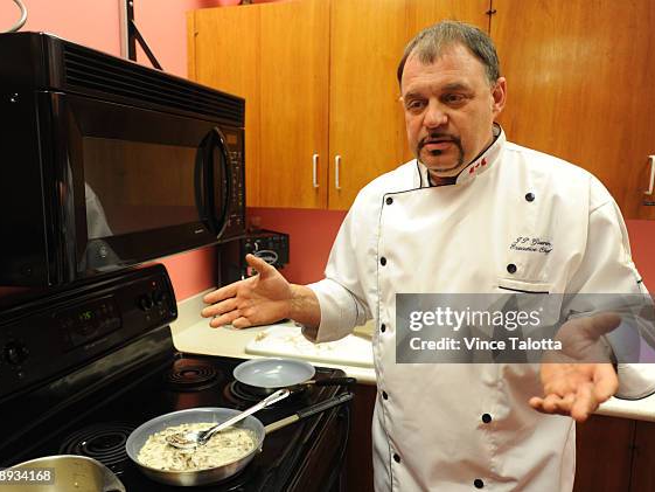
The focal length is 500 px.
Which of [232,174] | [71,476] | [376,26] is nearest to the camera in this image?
[71,476]

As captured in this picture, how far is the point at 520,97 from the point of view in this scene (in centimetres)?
154

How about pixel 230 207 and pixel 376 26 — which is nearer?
pixel 230 207

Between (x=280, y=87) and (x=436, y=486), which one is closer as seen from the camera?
(x=436, y=486)

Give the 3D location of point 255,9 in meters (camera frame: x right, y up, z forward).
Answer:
(-0.25, 0.83, 1.77)

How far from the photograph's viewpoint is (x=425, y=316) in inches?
45.1

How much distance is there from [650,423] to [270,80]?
159cm

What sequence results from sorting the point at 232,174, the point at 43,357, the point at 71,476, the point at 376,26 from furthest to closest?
the point at 376,26, the point at 232,174, the point at 43,357, the point at 71,476

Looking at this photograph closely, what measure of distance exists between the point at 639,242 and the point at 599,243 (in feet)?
3.37

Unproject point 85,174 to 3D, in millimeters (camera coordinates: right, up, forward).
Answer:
(-387, 114, 806)

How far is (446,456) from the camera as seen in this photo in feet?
3.57

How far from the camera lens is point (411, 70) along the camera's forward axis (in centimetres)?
106

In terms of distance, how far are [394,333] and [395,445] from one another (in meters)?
0.26

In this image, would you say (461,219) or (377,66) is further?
(377,66)

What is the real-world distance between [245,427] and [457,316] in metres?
0.51

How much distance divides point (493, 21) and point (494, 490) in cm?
130

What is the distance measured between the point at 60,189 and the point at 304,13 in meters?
1.24

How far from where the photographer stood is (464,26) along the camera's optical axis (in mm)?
1044

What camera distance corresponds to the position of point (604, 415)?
4.44 feet

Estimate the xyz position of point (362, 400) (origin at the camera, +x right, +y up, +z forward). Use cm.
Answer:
(11, -48, 155)

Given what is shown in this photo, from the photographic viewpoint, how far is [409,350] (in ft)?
3.77

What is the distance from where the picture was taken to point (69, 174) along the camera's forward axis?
29.9 inches

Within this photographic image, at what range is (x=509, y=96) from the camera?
5.08 ft
